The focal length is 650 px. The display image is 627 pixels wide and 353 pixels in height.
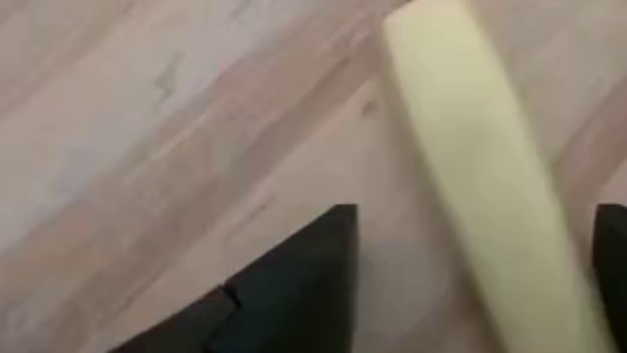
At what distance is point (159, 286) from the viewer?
11.4 centimetres

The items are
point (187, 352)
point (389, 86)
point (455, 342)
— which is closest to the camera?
point (187, 352)

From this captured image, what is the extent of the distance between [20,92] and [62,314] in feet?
0.145

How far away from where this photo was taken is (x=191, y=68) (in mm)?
128

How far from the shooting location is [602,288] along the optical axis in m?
0.099

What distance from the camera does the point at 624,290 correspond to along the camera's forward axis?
8.9cm

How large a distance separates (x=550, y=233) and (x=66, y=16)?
10.3 centimetres

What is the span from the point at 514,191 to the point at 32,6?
10.3 centimetres

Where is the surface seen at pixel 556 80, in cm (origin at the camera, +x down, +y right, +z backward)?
(-1.9, 4.7, -11.8)

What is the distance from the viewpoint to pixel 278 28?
13.0 cm

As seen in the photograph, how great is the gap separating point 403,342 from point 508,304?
0.018 m

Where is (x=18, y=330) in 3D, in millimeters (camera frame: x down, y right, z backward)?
(25, -47, -115)

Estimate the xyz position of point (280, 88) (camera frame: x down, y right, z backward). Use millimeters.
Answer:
(-17, -6, -125)

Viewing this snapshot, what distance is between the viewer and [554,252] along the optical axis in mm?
97

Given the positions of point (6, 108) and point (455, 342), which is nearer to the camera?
point (455, 342)

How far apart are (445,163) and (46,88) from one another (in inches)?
3.08

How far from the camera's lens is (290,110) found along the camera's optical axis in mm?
123

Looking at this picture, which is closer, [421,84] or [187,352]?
[187,352]

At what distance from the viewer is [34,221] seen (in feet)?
0.398

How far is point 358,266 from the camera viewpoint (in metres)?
0.106

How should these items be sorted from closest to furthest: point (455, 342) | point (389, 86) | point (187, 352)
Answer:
point (187, 352), point (455, 342), point (389, 86)
